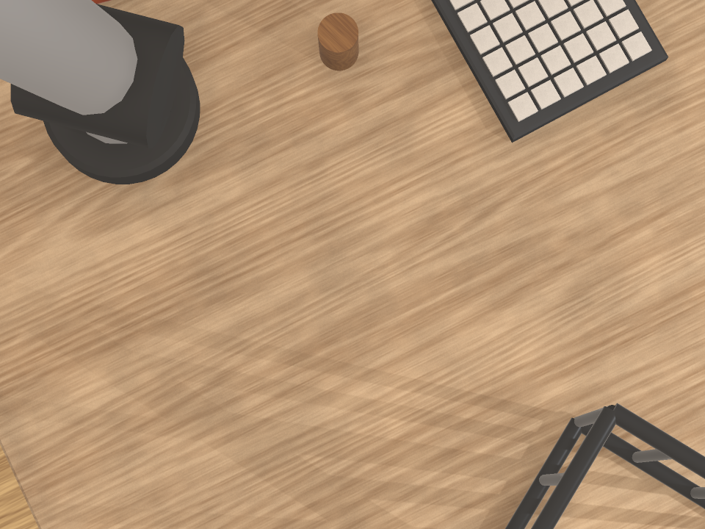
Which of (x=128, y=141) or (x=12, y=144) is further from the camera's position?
(x=12, y=144)

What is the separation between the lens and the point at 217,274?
117.8cm

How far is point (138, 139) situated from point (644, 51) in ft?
1.25

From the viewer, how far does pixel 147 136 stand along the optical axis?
106.0 centimetres

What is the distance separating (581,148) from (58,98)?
415 millimetres

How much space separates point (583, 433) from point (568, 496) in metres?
0.17

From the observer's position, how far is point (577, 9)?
3.892 feet

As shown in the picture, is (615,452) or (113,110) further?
(615,452)

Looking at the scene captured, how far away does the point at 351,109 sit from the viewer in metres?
1.19

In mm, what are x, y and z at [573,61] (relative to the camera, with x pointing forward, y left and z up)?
(1183, -161, 148)

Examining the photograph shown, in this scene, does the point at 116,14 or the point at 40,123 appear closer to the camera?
the point at 116,14

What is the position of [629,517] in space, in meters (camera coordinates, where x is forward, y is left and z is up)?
(1.152, -0.197, -0.180)

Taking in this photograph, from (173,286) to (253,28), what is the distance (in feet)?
0.66

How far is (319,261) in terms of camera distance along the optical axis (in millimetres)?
1179

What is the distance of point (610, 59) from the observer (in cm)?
118.1

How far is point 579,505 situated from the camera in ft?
3.79

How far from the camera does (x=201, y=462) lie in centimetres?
116.0
